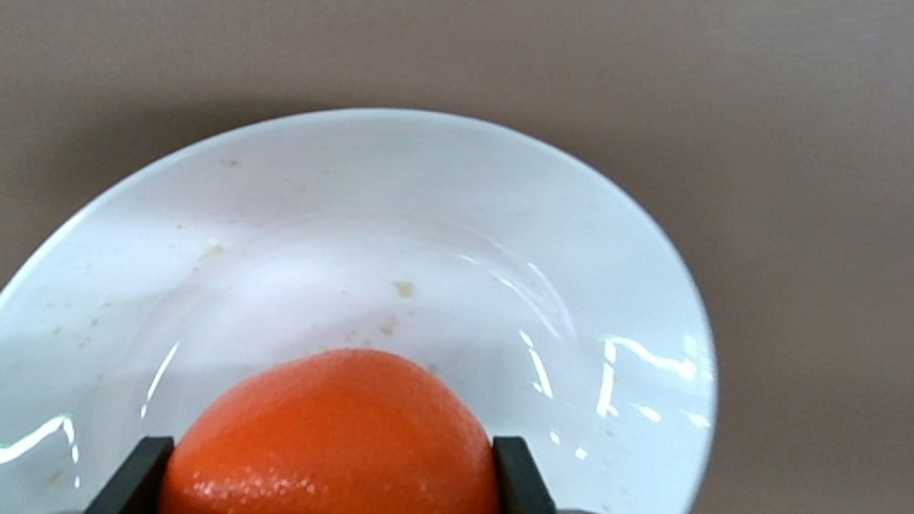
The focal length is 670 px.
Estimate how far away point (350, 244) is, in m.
0.195
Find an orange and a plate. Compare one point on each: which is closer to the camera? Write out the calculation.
Orange: pixel (328, 490), depth ≈ 12.3 cm
Plate: pixel (444, 240), depth ≈ 19.8 cm
Comparison: 12.3 < 19.8
Closer: orange
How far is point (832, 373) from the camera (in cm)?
25.7
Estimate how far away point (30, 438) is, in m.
0.186
